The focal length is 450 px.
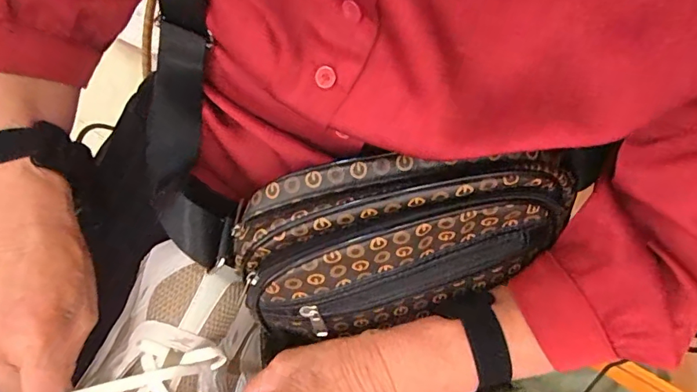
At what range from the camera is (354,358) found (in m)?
0.283

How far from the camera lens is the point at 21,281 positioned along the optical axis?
27.4cm

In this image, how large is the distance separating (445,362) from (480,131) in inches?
5.68

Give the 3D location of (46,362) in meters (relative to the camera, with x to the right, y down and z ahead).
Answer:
(-0.176, 0.097, 0.265)

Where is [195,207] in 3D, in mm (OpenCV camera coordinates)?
(-101, 7, 300)

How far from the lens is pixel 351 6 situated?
0.753 ft

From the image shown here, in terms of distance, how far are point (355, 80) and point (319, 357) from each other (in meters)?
0.172

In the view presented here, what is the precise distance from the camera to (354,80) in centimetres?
24.9

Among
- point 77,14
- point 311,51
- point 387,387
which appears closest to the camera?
point 311,51

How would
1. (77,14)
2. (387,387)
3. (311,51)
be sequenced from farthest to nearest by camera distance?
(77,14) → (387,387) → (311,51)

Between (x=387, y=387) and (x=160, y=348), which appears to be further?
(x=160, y=348)

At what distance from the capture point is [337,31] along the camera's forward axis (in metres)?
0.242

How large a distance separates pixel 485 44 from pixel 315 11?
9.0cm

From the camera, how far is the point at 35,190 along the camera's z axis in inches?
11.56

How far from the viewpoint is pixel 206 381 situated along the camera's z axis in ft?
1.084

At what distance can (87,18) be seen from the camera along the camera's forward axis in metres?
0.325

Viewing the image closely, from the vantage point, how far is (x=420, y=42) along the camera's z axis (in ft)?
0.709

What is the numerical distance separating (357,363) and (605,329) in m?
0.148

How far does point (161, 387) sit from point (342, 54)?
0.253 m

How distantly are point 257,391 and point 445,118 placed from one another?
21.3 centimetres

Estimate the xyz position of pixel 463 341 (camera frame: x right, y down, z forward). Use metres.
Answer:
(0.071, 0.089, 0.278)

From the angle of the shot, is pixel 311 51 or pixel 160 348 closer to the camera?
pixel 311 51
